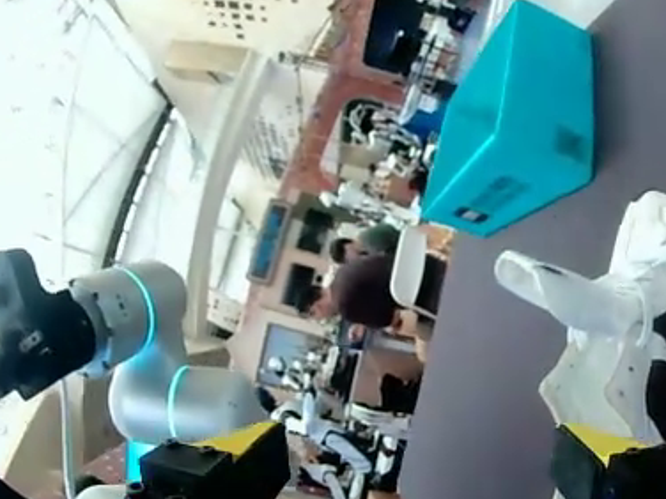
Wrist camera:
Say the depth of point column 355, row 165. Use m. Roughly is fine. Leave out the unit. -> 6.15
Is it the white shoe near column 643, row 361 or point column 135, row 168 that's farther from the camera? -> point column 135, row 168
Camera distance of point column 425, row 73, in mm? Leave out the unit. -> 5829
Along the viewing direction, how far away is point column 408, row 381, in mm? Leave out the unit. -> 2355
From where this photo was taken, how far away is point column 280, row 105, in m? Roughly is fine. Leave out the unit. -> 7.01
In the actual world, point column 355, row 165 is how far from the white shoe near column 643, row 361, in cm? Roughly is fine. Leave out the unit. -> 618
